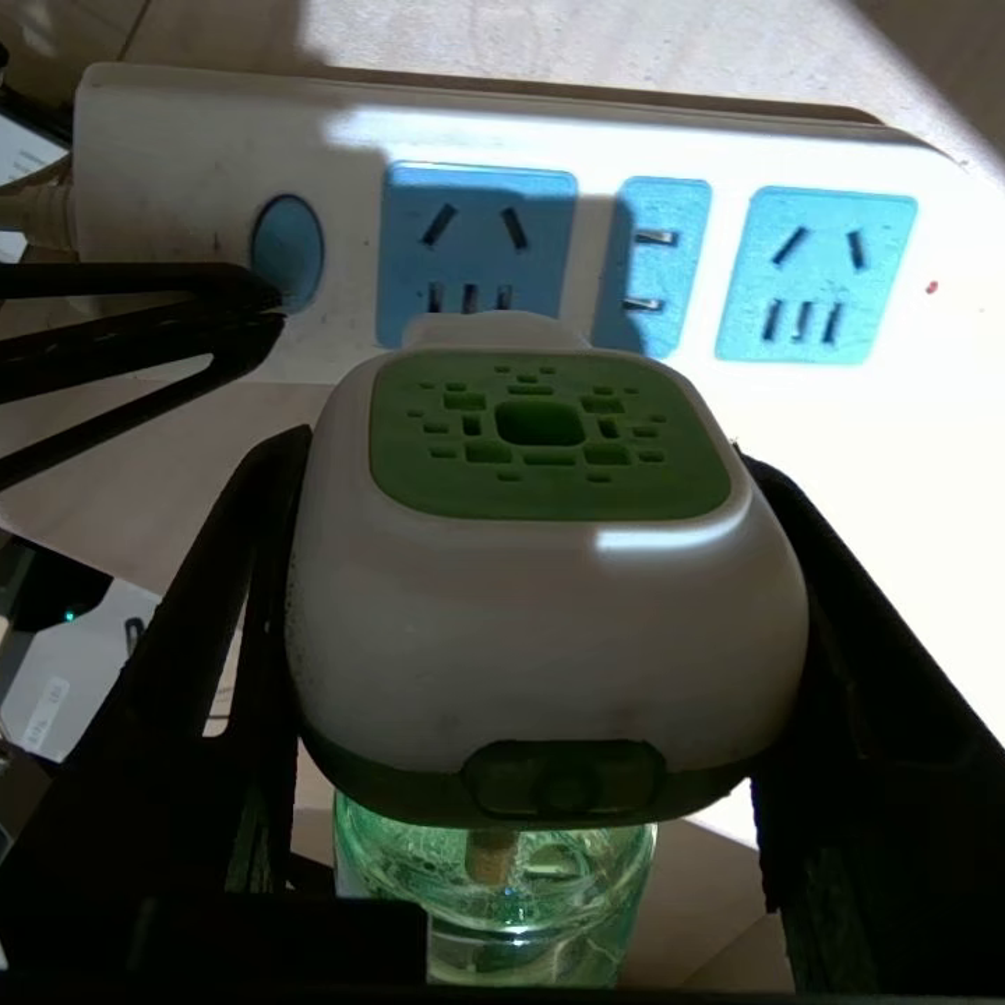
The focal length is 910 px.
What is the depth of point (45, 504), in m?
0.221
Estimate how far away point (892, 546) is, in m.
0.256
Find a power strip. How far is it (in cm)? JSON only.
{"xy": [720, 235], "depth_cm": 17.1}
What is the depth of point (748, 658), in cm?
8.1
